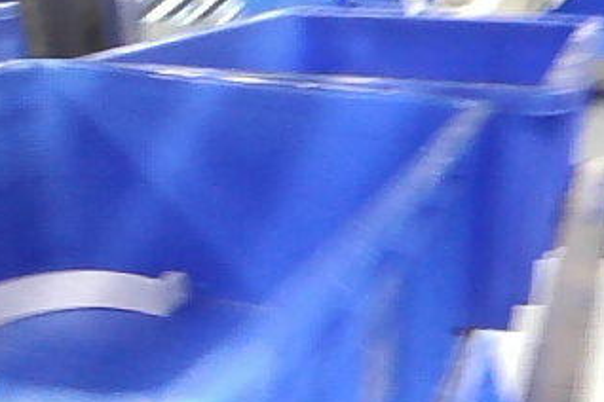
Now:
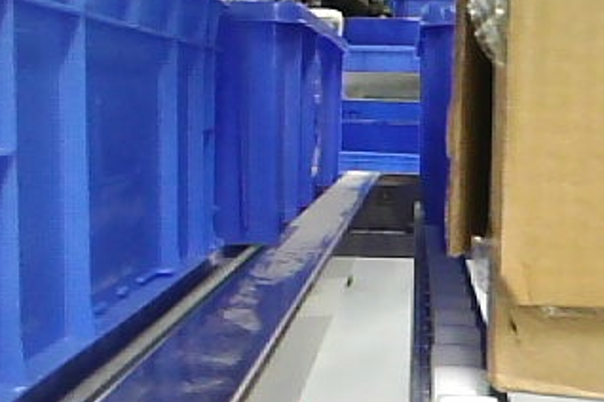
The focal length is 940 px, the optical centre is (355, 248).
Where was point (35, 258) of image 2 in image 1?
out of view
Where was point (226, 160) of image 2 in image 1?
[470, 254]
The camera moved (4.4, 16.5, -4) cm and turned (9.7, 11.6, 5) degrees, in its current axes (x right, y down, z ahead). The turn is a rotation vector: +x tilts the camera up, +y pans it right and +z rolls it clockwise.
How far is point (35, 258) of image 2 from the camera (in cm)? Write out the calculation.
Match in image 1: out of view, so can't triangulate
Estimated depth ≈ 32.1 cm
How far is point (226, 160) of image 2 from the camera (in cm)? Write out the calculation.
Match in image 1: (470, 254)
Lens distortion: small
Corrected for the turn = (470, 254) rotated by (-9.7, -11.6, -5) degrees = (286, 413)
Parallax in y = 413 - 160 = 253 px
Pixels from centre = 413 - 248 = 165 px
Depth = (focal length * move down - pixels from centre * move ahead) / parallax = (940 * 16.5 - 165 * (-4)) / 253 = (15510 - (-660)) / 253 = 16170 / 253 = 63.9 cm
